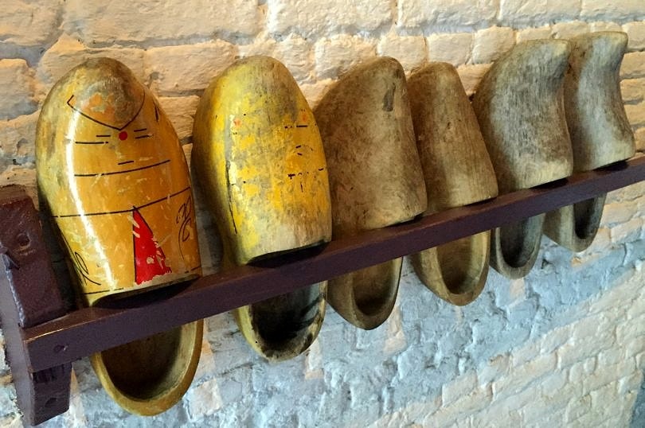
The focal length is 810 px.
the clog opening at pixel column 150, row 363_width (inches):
3
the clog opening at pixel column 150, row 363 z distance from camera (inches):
26
